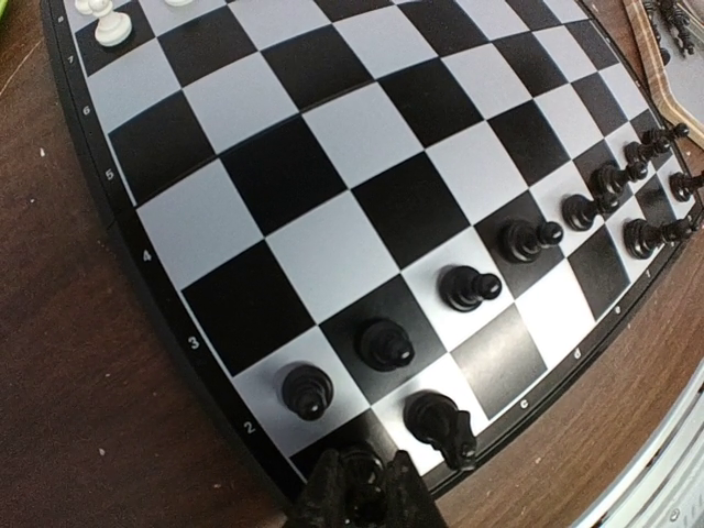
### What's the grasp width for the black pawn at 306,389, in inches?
0.6 in.

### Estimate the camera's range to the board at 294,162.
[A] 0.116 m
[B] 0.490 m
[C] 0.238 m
A

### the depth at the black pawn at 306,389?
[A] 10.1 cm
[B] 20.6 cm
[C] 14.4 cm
A

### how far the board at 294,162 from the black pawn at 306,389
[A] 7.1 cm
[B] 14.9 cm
A

